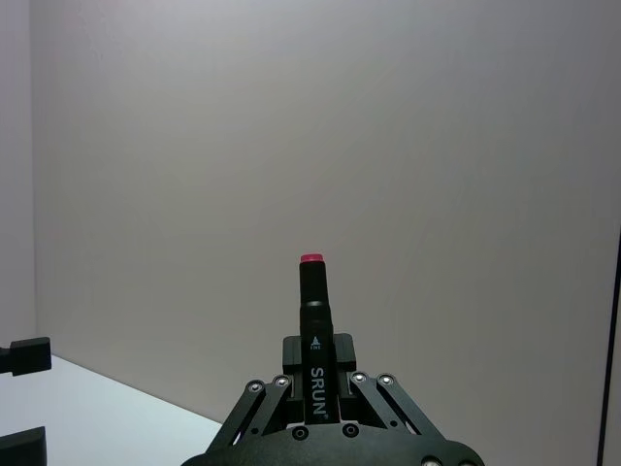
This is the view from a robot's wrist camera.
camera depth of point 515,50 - 0.358 metres
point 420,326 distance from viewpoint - 0.429 metres
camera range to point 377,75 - 0.423 metres
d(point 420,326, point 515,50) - 0.295 metres
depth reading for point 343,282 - 0.470 metres
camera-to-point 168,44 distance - 0.552 metres
